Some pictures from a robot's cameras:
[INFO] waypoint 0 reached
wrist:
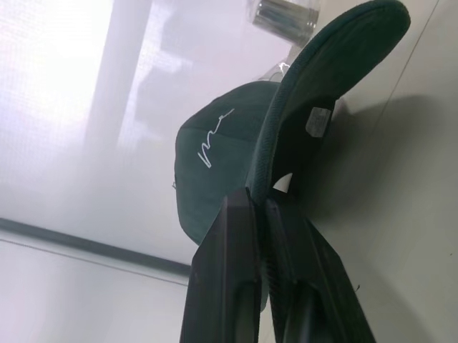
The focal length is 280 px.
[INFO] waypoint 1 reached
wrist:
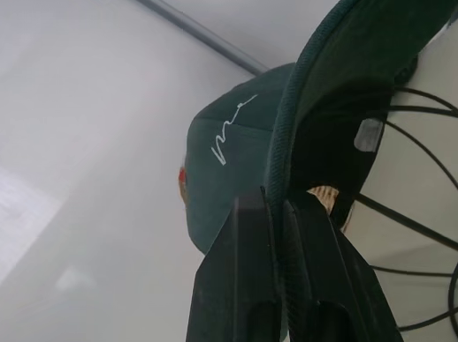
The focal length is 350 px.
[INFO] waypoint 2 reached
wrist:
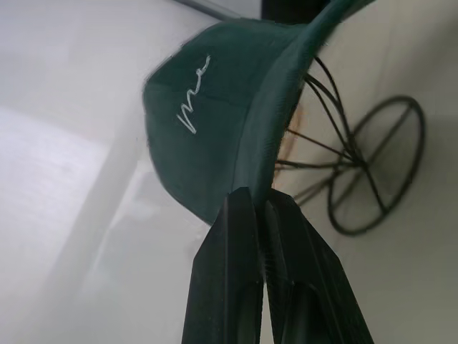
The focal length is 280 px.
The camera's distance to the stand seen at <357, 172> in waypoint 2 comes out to twenty-seven centimetres.
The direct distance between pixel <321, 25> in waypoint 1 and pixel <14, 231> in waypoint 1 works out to seventy-eight centimetres.
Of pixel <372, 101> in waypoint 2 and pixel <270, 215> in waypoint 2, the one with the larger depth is pixel <372, 101> in waypoint 2.
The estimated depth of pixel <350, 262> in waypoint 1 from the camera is seven centimetres.
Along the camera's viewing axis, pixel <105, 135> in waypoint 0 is seventy-four centimetres out.
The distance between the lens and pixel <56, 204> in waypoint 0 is eighty-one centimetres.
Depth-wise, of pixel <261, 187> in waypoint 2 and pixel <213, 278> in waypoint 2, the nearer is pixel <213, 278> in waypoint 2.
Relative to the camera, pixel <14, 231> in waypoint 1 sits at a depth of seventy centimetres.
